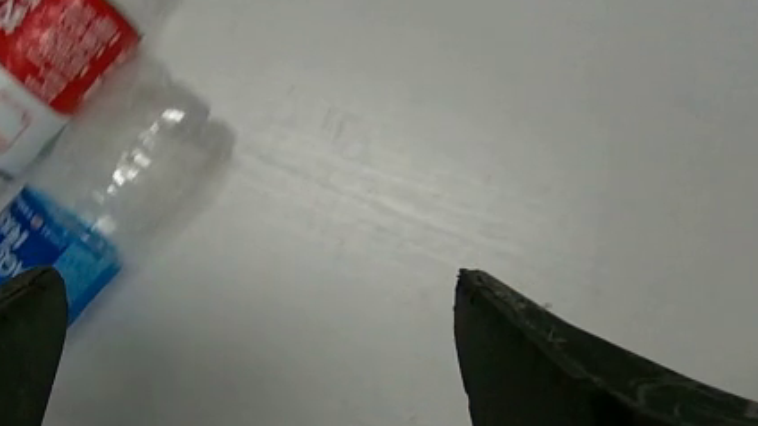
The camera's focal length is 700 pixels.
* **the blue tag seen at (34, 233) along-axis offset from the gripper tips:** 91 millimetres
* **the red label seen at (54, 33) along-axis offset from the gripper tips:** 160 millimetres
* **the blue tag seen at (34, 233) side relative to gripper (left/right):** Left
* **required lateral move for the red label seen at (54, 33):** Left
